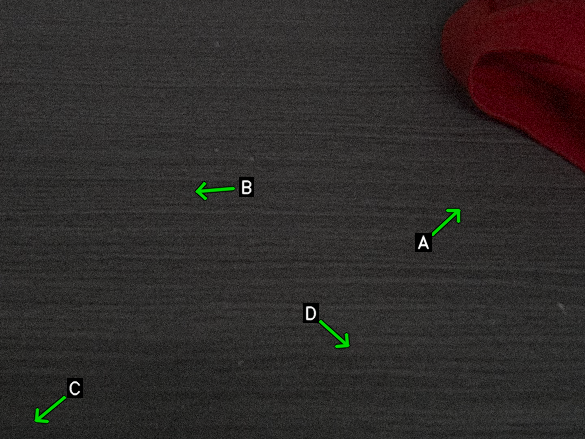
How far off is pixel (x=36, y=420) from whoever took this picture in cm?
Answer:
15.3 centimeters
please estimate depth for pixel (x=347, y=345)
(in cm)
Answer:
19.3 centimeters
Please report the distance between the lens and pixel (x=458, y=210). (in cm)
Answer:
24.1 centimeters
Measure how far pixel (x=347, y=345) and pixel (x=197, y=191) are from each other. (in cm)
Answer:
7.7 centimeters
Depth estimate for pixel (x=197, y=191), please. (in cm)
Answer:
21.6 centimeters
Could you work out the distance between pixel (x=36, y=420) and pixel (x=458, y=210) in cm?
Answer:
17.5 centimeters
